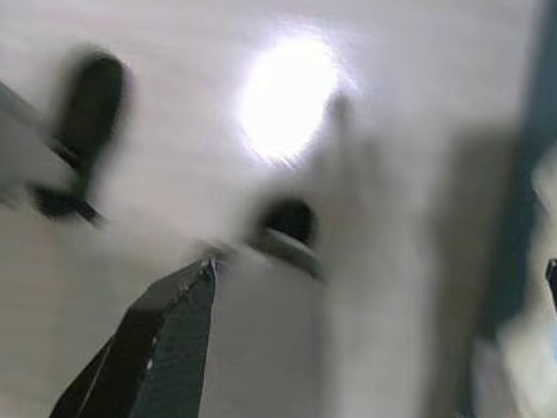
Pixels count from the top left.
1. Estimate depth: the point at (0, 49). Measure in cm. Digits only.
61.5
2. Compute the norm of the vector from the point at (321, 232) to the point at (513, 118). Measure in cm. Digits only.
24.8
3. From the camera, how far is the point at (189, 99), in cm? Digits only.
62.1
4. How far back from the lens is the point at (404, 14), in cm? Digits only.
59.4
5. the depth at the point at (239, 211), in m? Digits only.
0.630
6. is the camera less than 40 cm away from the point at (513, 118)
no
